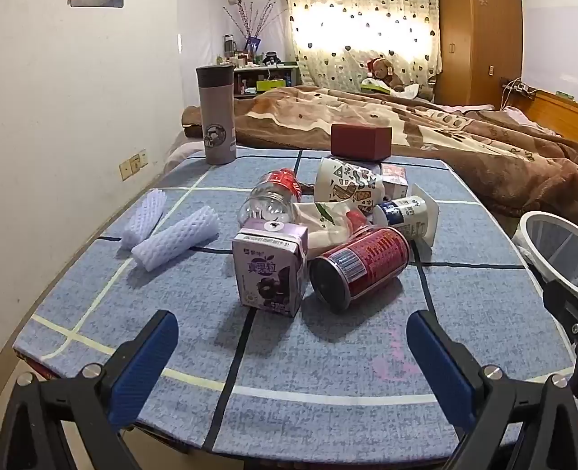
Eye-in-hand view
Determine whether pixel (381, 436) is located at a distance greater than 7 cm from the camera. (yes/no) Yes.
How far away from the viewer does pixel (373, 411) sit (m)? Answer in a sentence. From the viewpoint of this photo, pixel (373, 411) is 0.154 m away.
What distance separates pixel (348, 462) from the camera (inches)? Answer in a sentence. Pixel (348, 462) sits 4.9 in from the camera.
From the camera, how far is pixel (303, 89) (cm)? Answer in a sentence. The depth of pixel (303, 89) is 173.9 cm.
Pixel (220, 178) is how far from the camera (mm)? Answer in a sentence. Looking through the camera, pixel (220, 178) is about 476 mm away.
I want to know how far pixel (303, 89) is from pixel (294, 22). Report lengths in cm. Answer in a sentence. Going straight from pixel (303, 89) to pixel (294, 22) covers 104.9 cm.
